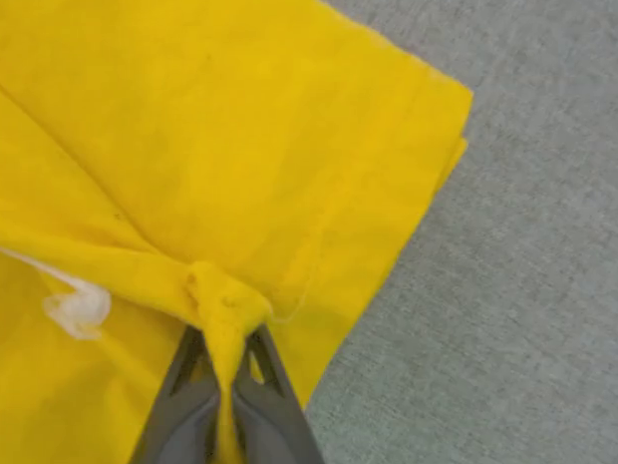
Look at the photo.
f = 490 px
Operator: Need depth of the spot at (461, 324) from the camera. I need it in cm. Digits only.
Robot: 12.9
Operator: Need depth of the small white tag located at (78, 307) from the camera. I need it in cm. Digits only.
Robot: 9.7
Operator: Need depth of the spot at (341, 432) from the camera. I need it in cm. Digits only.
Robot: 12.1
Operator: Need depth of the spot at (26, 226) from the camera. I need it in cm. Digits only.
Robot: 9.4
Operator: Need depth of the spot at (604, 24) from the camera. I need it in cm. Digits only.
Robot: 14.3
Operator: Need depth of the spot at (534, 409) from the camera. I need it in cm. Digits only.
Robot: 13.4
